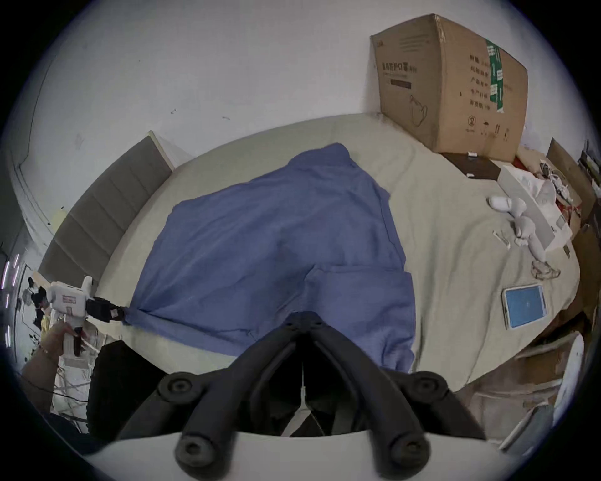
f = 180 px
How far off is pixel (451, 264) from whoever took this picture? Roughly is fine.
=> About 23 centimetres.
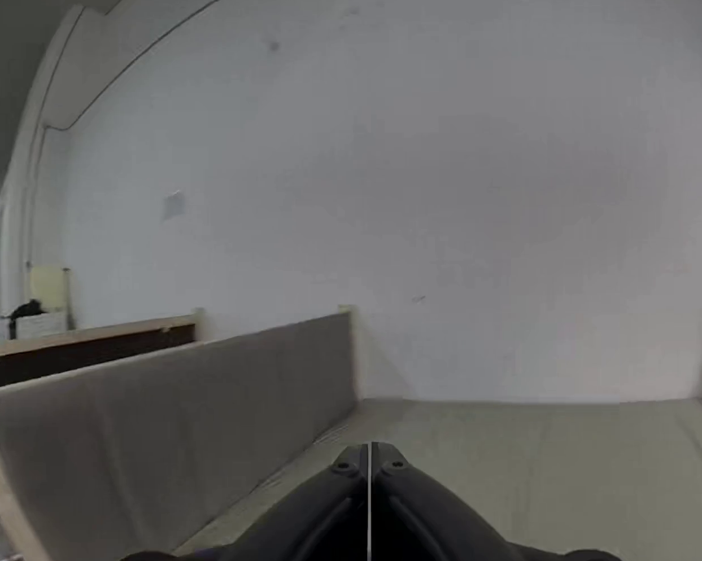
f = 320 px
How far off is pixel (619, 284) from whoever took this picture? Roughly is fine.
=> About 87 centimetres.
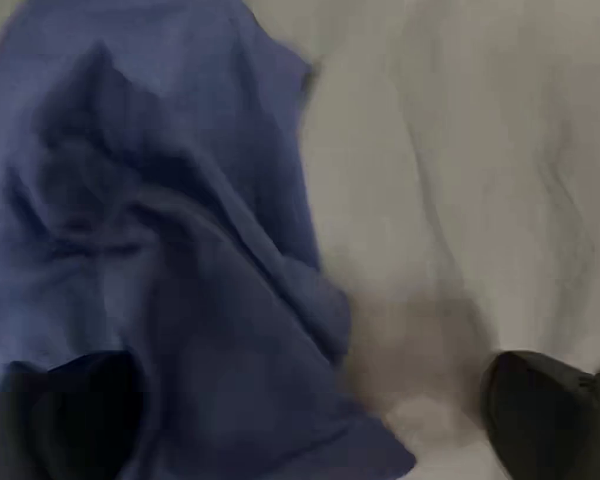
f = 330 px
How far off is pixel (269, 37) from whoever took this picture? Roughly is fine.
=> About 12 centimetres.
